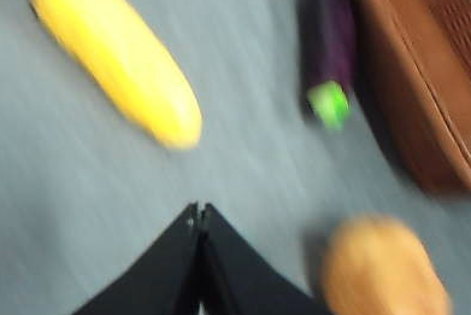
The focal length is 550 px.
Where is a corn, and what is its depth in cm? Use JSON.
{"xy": [115, 50], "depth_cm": 31.1}
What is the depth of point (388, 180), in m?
0.410
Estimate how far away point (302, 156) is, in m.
0.384
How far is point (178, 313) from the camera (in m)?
0.096
